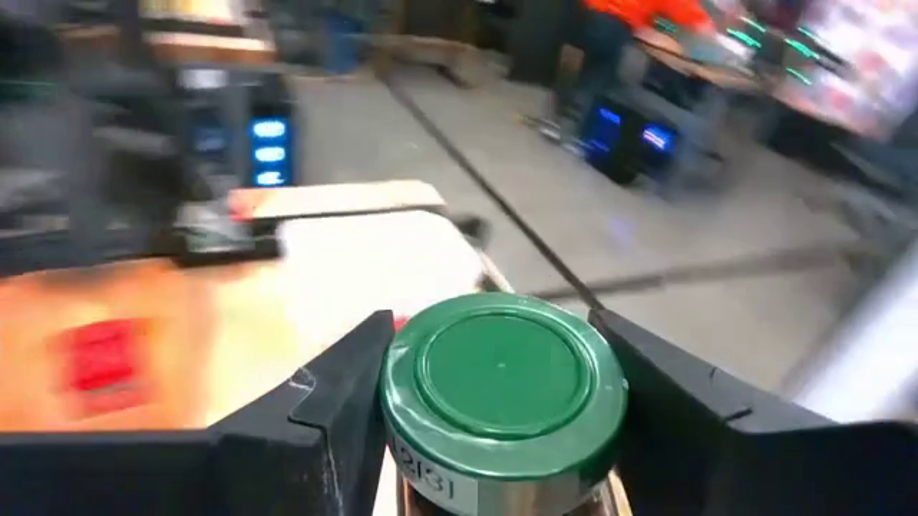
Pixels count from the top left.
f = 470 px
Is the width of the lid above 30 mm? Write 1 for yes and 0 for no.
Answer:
1
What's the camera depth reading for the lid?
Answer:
about 83 mm
